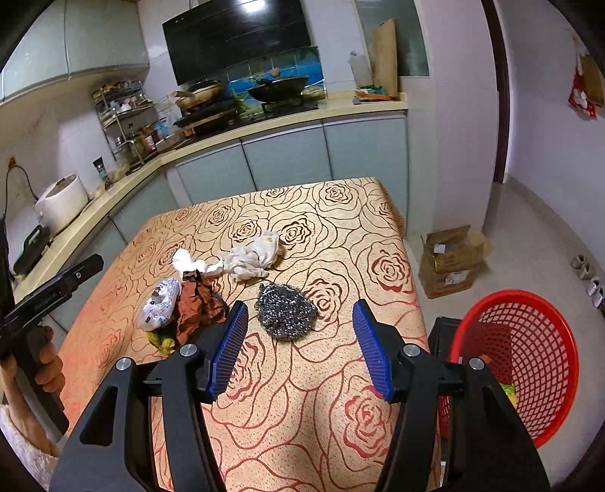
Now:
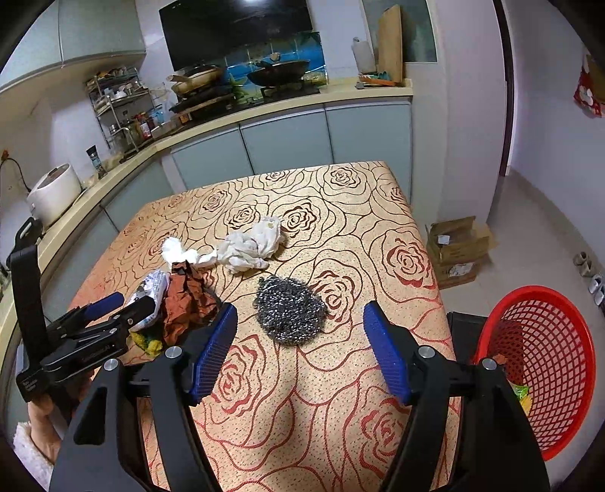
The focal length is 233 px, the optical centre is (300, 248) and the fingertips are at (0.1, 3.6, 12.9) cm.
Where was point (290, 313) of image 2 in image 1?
[285, 312]
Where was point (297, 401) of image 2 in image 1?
[291, 388]
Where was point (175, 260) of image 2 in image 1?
[186, 269]
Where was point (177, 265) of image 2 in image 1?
[188, 274]
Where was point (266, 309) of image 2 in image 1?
[265, 310]
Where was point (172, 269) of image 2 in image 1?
[184, 277]
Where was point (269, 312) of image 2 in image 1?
[268, 312]
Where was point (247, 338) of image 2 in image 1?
[249, 336]
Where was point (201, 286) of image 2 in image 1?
[209, 292]
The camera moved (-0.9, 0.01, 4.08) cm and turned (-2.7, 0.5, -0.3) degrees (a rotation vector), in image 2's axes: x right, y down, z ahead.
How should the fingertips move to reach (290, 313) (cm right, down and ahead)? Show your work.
Match in image 1: (285, 312)
Lens distortion: too large to triangulate
Depth ≈ 18.6 cm
Right of the camera ≈ -0.9 cm
Down from the camera ≈ 5.3 cm
From the fingertips = (right, down, depth) - fingertips = (-0.9, 5.3, 18.6) - (0.1, 3.6, 12.9) = (-1.0, 1.7, 5.7) cm
Between the fingers? no
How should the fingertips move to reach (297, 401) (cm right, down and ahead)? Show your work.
Match in image 1: (291, 388)
Lens distortion: too large to triangulate
Depth ≈ 15.8 cm
Right of the camera ≈ -0.3 cm
Down from the camera ≈ 12.3 cm
From the fingertips = (right, down, depth) - fingertips = (-0.3, 12.3, 15.8) - (0.1, 3.6, 12.9) = (-0.4, 8.7, 2.9) cm
Between the fingers? no
